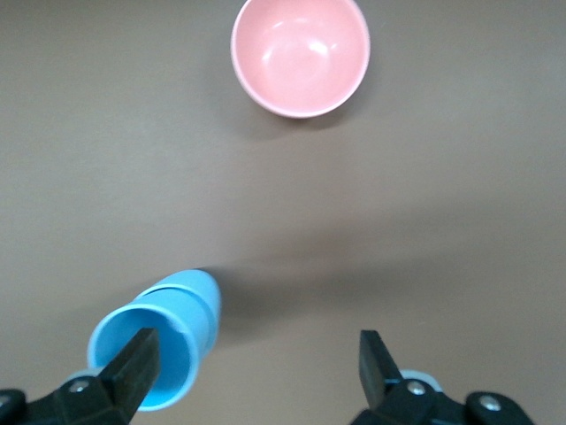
Operator: How far off is the pink bowl at (x=299, y=50) from the hand's fingertips, in centimetres? No need to be exact.
Robot: 32
Operator: Robot, how far forward along the gripper's axis is the brighter blue cup at (x=179, y=305) from your fingertips, in centimetres? No need to be exact.
Robot: 10
Operator: How far laterally do the gripper fingers have to travel to be aligned with the brighter blue cup at (x=179, y=305), in centimetres? No need to be exact. Positive means right.
Robot: -7
